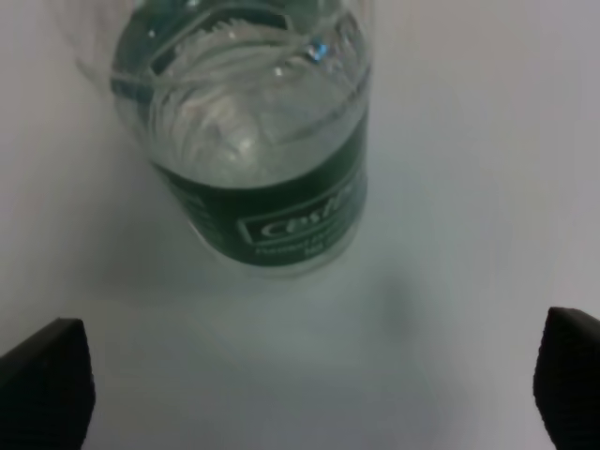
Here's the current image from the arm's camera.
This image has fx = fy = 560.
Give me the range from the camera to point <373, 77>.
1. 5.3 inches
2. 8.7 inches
2. 8.7 inches
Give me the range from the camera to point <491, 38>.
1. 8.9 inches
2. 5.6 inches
1. 8.9 inches
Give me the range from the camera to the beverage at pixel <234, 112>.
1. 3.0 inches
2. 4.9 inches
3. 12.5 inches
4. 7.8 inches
4. 7.8 inches
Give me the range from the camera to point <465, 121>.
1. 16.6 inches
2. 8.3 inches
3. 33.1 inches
2. 8.3 inches
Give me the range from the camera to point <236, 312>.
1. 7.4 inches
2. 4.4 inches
1. 7.4 inches
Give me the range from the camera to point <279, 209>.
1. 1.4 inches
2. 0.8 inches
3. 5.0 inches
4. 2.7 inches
3. 5.0 inches
